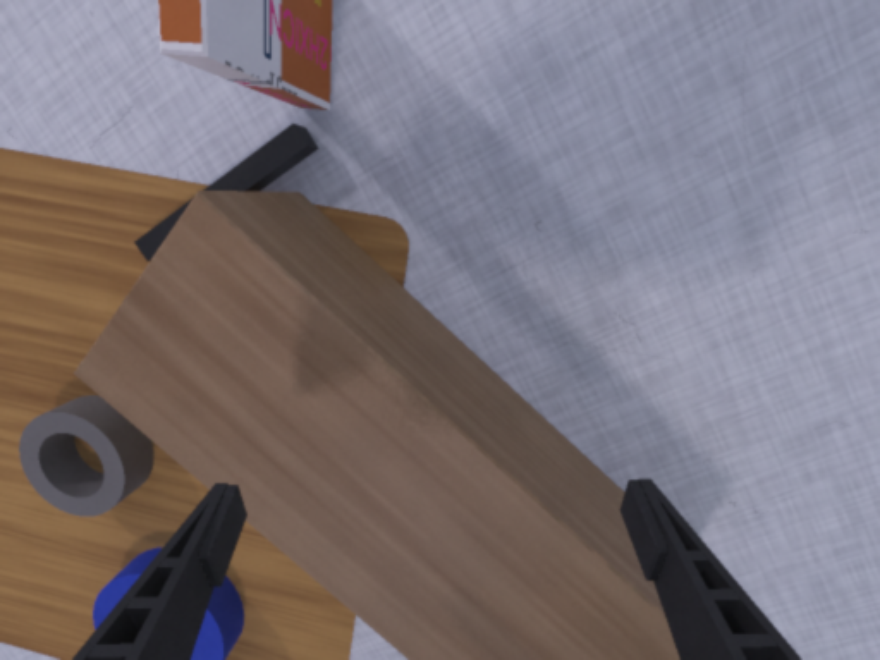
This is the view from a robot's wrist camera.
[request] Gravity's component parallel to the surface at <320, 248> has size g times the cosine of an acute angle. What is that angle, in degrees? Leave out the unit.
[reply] 0
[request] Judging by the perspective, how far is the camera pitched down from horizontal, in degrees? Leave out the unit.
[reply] 73
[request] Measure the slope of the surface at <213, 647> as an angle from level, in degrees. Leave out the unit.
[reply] 2
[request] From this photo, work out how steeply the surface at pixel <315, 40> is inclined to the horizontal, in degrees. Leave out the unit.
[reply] 90
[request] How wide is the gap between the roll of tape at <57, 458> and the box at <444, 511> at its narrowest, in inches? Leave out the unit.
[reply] 2.4
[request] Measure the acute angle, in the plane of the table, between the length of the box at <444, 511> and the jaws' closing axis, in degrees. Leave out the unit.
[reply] 42
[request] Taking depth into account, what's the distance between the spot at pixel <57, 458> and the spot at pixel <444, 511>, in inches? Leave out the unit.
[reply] 7.9
